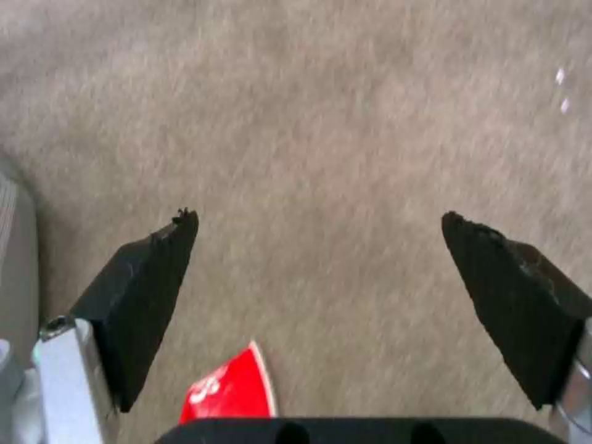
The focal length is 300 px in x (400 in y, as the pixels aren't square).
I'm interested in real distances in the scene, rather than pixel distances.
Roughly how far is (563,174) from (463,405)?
19.8cm

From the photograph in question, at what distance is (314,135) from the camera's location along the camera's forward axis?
0.32 m

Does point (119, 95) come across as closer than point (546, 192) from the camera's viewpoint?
No

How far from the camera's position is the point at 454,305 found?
10.19 inches

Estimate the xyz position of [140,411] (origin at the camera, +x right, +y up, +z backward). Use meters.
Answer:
(-0.133, -0.119, -0.252)

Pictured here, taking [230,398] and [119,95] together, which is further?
[119,95]

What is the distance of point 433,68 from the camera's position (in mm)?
340

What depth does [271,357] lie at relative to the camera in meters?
0.26

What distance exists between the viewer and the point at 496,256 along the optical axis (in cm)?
9.3

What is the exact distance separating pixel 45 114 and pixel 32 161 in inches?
2.01

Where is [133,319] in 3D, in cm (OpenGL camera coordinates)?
(-4.4, -1.9, -8.0)

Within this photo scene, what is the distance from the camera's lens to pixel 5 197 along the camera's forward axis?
0.26 m

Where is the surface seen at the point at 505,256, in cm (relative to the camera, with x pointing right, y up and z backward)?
(6.2, -0.7, -8.9)

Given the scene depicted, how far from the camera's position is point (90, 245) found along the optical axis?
0.995ft

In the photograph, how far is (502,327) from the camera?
0.09 metres

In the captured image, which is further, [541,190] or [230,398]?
[541,190]

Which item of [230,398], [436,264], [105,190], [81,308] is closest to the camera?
[81,308]

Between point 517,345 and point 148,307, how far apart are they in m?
0.11

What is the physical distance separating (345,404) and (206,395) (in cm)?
10.9

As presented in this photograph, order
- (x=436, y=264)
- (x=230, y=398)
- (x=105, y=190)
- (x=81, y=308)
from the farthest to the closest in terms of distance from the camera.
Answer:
(x=105, y=190), (x=436, y=264), (x=230, y=398), (x=81, y=308)

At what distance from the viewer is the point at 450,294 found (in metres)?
0.26

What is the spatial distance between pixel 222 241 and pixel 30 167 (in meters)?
0.24

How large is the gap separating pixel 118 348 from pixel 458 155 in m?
0.32
